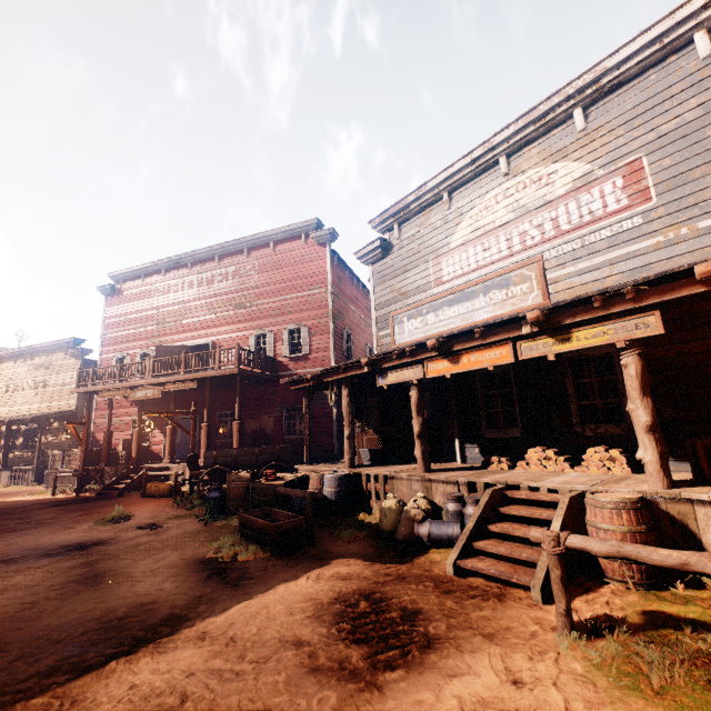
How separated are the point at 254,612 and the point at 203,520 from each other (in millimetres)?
4877

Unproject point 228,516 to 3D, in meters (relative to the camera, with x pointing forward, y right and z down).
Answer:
(9.22, -3.30, 4.16)

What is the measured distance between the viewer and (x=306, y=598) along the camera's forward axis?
4.43 metres

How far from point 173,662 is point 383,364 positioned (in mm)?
6251

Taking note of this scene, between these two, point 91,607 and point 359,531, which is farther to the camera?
point 359,531

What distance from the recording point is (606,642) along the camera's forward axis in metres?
3.21

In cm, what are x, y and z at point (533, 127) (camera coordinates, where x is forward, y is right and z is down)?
(814, 408, -523)

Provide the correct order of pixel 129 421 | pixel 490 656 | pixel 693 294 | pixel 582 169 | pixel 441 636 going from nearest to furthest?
pixel 490 656 < pixel 441 636 < pixel 693 294 < pixel 582 169 < pixel 129 421

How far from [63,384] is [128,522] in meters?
19.2

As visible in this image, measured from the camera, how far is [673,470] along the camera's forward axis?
19.4ft

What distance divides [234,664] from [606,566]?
14.2 feet

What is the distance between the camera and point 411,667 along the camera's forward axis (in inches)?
120

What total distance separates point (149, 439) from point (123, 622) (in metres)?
18.2

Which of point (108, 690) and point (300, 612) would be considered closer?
point (108, 690)

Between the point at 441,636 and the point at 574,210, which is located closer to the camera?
the point at 441,636

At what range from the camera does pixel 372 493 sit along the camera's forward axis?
8547mm

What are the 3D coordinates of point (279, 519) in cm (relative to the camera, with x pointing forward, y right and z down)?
(706, -151, 326)

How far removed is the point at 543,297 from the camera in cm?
585

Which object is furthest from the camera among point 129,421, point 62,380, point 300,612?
point 62,380

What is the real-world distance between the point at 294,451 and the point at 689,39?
17.0m

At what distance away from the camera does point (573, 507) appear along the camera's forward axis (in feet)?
16.2

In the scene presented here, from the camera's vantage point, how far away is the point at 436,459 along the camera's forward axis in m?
10.5

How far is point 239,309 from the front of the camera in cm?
1945
